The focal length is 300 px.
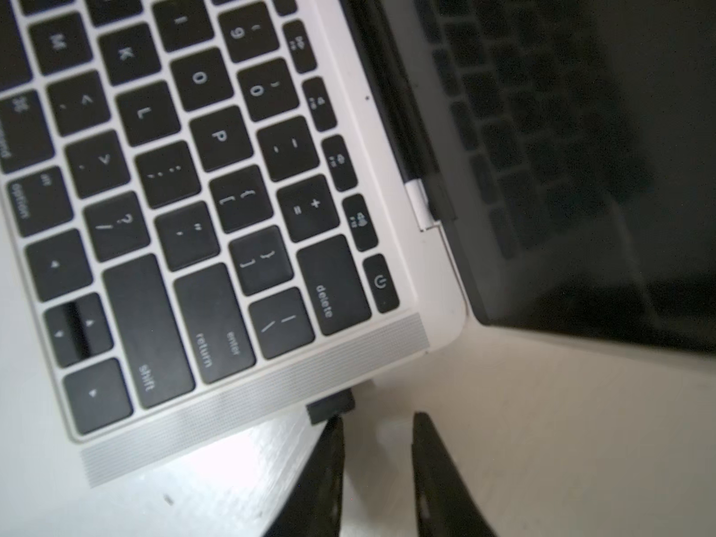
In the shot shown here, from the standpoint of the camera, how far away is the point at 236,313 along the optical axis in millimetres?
93

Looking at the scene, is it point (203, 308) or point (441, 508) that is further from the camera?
point (203, 308)

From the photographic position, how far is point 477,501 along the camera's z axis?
98 mm

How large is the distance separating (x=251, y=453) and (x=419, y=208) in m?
0.09

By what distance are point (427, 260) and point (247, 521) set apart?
0.10 meters

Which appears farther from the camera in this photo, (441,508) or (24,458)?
(24,458)

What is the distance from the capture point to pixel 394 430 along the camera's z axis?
0.323 ft

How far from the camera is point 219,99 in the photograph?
9.5 cm

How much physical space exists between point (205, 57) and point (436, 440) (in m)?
0.13

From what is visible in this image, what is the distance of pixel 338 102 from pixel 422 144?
1.18 inches

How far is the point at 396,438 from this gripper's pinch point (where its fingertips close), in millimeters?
9

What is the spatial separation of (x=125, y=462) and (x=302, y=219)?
84 mm

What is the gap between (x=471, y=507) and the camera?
0.06 meters

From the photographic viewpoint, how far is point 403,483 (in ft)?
0.32

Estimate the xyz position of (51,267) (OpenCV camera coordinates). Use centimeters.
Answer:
(-8.8, 0.0, 9.0)

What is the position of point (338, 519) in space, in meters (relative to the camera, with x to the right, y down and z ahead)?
(-0.005, 0.068, 0.088)

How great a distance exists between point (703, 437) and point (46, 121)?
0.24 meters

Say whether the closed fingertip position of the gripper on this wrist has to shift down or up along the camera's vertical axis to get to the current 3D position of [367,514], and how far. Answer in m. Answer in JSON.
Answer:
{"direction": "down", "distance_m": 0.024}

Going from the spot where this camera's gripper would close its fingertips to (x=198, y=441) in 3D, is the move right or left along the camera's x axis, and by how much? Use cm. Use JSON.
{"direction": "left", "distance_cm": 5.2}

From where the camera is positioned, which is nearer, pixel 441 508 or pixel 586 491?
pixel 441 508

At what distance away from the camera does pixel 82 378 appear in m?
0.09

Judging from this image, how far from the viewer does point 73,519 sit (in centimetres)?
9.2

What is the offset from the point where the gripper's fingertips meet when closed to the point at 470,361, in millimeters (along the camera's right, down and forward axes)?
(34, -21, 5)

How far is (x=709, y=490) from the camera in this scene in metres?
0.10

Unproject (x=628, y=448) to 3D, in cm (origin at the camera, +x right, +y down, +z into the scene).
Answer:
(9.5, 5.9, 10.1)
